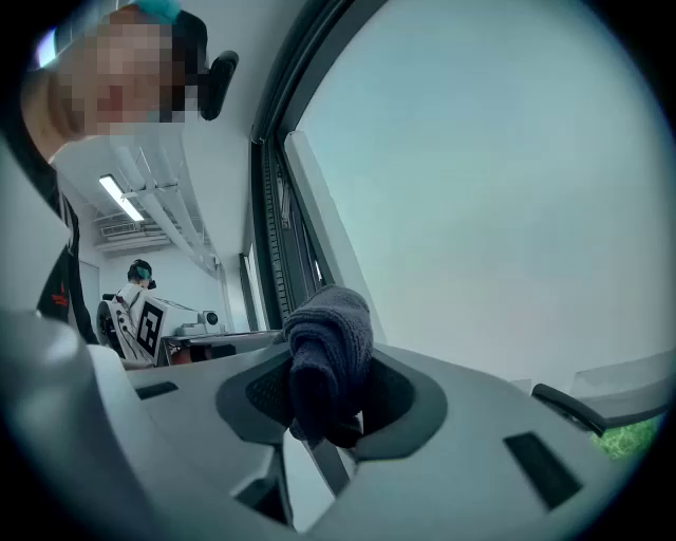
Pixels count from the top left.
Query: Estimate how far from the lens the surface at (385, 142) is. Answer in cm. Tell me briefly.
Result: About 22.1cm.
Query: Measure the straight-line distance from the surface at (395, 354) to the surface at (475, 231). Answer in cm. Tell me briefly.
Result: About 19.2cm apart.
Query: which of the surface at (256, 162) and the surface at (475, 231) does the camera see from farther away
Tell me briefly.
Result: The surface at (256, 162), by depth.
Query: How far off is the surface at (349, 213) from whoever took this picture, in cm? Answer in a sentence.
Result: It's 33.5cm away.
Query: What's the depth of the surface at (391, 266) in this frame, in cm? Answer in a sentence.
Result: The depth is 28.6cm.
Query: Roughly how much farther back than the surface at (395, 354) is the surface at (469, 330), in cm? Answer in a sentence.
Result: Depth difference is 11.0cm.
